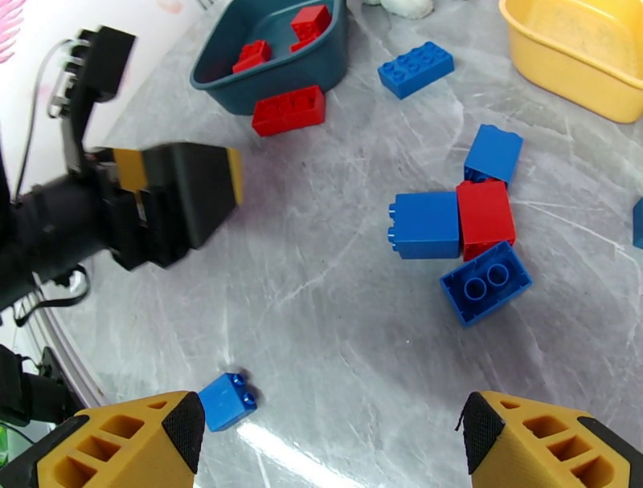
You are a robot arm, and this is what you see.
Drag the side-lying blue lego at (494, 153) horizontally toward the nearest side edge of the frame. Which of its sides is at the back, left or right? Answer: left
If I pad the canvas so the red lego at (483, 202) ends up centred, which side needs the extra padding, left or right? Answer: right
